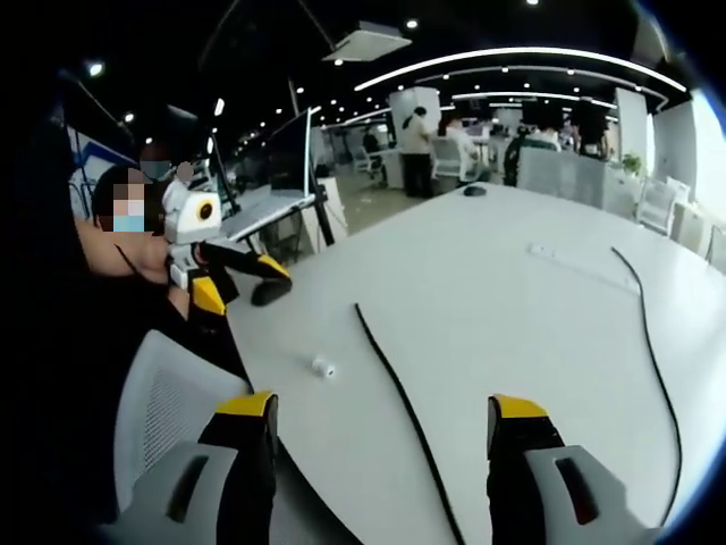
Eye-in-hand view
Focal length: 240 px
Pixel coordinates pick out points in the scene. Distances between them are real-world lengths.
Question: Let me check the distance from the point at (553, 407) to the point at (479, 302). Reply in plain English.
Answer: roughly 210 mm

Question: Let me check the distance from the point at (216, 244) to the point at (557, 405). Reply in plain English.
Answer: roughly 468 mm

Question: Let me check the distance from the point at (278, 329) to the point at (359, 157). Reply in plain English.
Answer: roughly 5096 mm

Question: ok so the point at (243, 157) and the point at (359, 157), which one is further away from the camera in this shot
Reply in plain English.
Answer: Probably the point at (359, 157).

